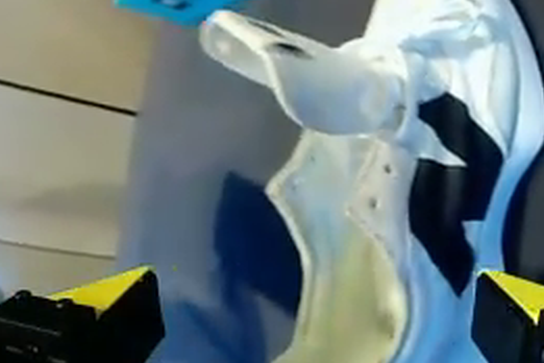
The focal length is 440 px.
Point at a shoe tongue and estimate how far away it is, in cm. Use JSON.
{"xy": [334, 92], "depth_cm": 17.3}
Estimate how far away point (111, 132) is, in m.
1.589
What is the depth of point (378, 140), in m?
0.195
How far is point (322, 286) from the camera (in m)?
0.231
